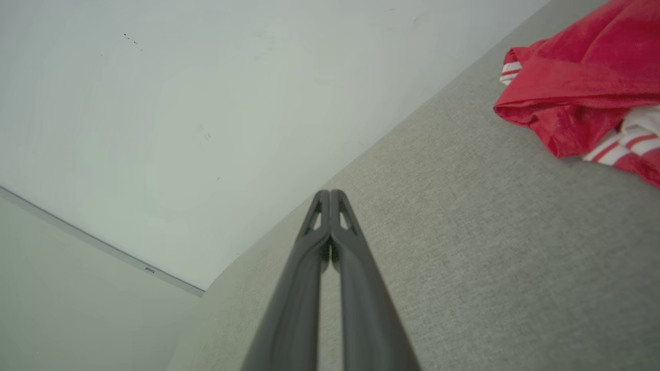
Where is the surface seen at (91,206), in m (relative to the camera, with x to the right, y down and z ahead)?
(-0.823, 0.085, 0.845)

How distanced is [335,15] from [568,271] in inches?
21.75

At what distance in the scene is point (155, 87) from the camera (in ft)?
2.023

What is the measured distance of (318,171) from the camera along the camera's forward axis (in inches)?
28.01

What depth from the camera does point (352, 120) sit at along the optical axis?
0.625 metres

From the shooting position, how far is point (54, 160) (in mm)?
751

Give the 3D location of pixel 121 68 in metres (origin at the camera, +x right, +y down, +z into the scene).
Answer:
(-0.503, -0.278, 0.594)

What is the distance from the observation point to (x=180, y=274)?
103.1 centimetres

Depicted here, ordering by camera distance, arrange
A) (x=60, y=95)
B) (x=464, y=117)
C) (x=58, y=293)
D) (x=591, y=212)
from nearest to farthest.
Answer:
(x=591, y=212) < (x=464, y=117) < (x=60, y=95) < (x=58, y=293)

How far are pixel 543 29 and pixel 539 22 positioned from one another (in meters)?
0.026

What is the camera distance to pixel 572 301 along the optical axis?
12.9cm

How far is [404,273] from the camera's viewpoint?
0.714ft

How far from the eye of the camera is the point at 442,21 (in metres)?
0.498

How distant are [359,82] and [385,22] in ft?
0.417

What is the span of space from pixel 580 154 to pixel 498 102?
81 millimetres

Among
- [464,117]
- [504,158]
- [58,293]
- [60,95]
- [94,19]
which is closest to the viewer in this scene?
[504,158]

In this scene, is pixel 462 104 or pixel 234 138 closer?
pixel 462 104

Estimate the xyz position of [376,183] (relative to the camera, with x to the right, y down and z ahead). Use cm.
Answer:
(6.6, 0.1, 34.4)

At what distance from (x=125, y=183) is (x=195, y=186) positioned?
0.783 ft

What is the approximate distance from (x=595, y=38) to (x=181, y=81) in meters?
0.718

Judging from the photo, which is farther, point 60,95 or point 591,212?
point 60,95

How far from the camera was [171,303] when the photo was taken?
1017mm
